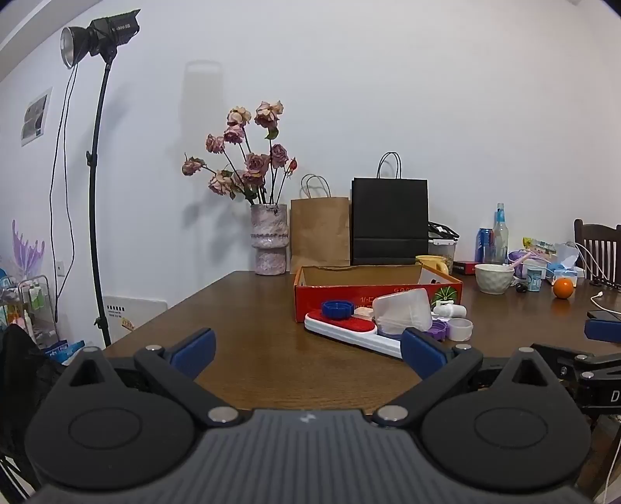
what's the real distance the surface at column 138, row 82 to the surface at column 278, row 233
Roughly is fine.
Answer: About 105 cm
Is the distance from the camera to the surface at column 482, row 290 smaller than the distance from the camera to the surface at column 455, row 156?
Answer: Yep
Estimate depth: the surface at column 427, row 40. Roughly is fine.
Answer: About 88 cm
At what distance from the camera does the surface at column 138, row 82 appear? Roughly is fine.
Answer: About 101 cm
